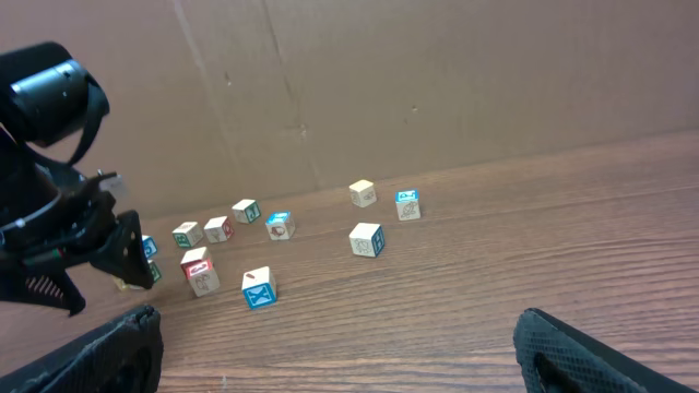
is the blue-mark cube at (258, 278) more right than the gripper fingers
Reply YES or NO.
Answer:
NO
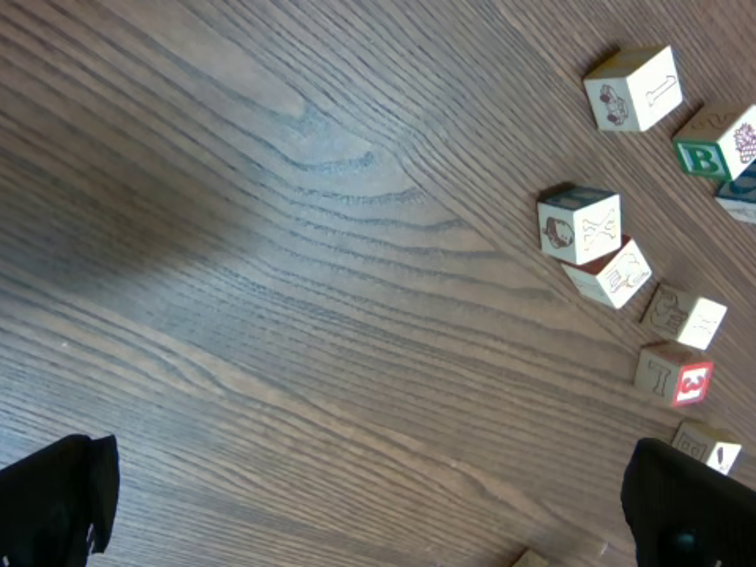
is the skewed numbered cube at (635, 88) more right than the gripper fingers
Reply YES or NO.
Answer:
YES
